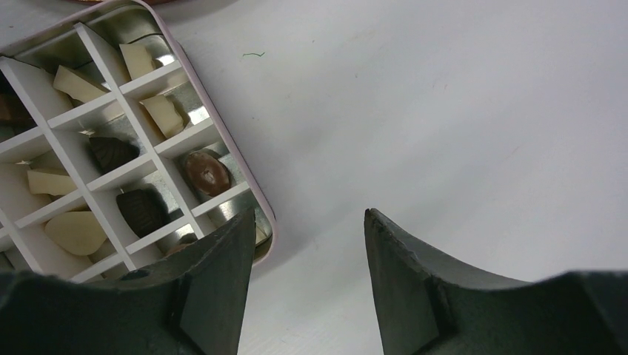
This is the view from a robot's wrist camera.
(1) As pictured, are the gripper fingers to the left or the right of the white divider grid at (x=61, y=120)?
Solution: right
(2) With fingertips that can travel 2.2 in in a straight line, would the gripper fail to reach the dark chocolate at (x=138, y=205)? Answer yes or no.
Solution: Yes
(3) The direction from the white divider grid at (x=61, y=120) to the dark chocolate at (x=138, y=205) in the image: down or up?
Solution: down
